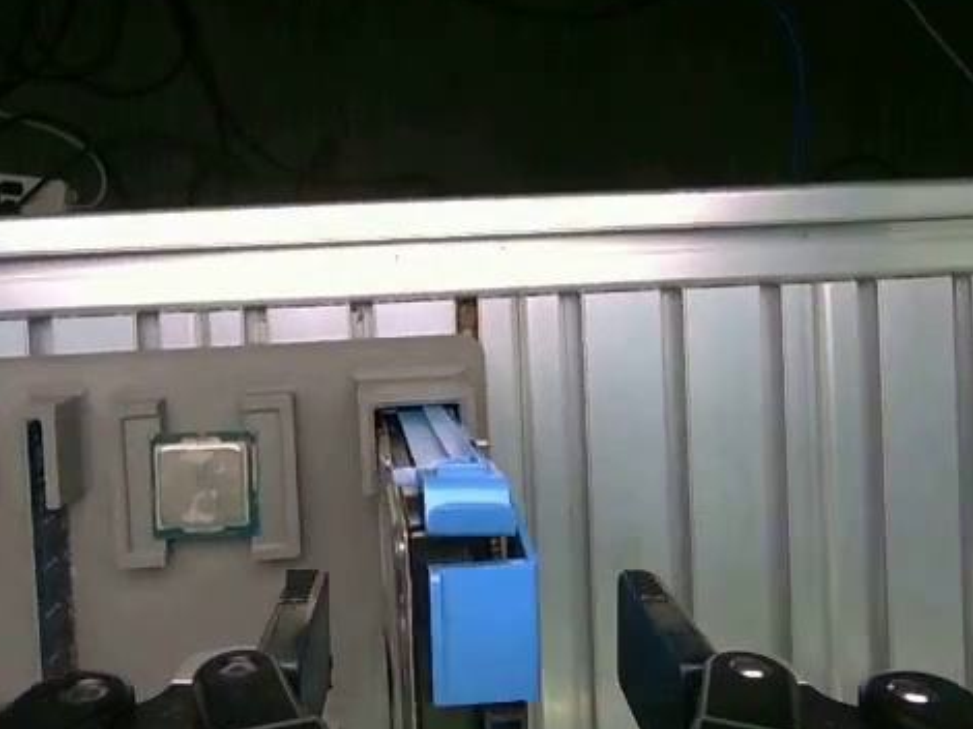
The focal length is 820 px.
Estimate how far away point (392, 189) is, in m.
1.14
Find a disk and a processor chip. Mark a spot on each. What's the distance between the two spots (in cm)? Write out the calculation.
Disk: at (452, 489), depth: about 15.4 cm
Processor chip: at (203, 485), depth: about 28.7 cm
Gap across the image: about 8.9 cm
Depth gap = 28.7 - 15.4 = 13.3 cm
Distance = sqrt(gap across the image^2 + depth gap^2) = sqrt(8.9^2 + 13.3^2) = 16.0 cm
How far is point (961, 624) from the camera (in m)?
0.33
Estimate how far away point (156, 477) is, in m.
0.29
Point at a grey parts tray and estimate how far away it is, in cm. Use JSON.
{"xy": [326, 396], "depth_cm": 30.1}
